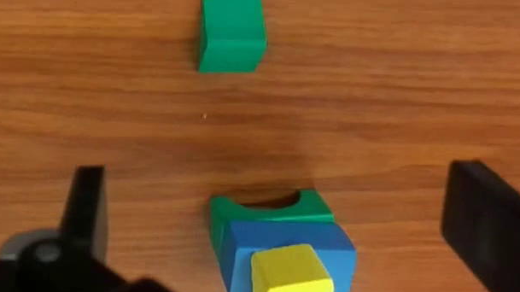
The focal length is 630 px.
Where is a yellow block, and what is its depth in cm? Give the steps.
Pixel: (294, 286)
Endpoints: (252, 284), (333, 284)
Span in pixels = 333 - 252 = 81 px
Actual span ~ 3.7 cm
Depth = focal length * actual span / span in pixels = 630 * 3.7 / 81 = 28.8 cm
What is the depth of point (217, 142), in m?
0.347
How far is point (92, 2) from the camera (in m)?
0.314
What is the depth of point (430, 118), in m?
0.355
